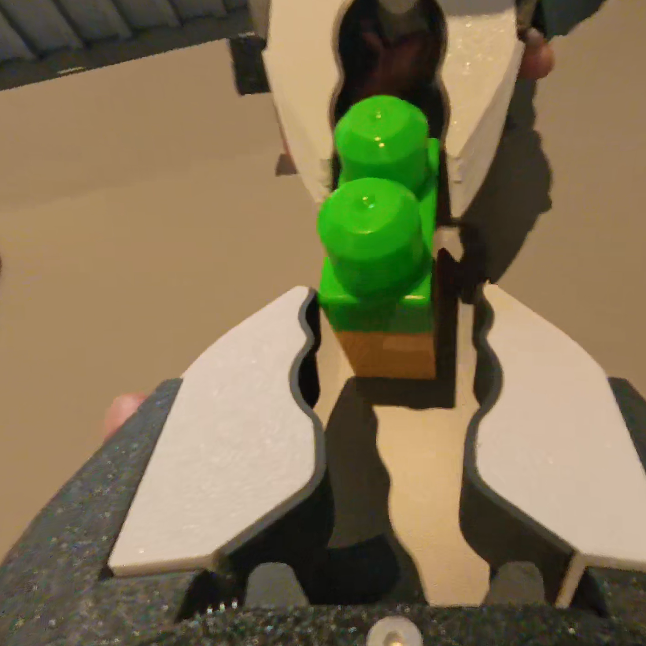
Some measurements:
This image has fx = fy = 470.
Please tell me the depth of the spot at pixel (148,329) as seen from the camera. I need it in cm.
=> About 21.4cm
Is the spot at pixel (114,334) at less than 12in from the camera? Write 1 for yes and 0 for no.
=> 1
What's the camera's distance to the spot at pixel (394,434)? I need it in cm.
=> About 16.3cm
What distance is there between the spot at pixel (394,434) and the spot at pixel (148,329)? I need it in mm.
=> About 117mm
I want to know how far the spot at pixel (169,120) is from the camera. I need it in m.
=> About 0.284m
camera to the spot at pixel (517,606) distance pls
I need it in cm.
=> About 4.9cm
